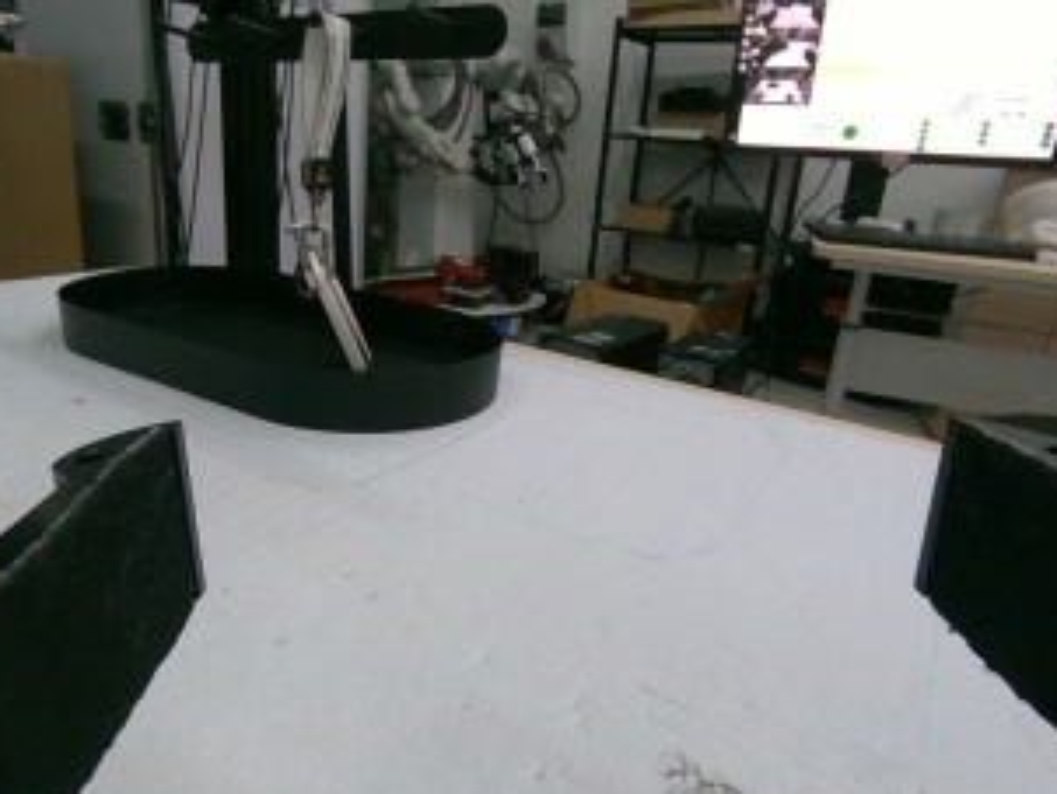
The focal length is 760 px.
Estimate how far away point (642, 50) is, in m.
3.208
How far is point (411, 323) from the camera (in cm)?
48.8
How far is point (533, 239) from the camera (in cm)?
362.1
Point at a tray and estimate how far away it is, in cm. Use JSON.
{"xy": [271, 372], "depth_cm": 35.2}
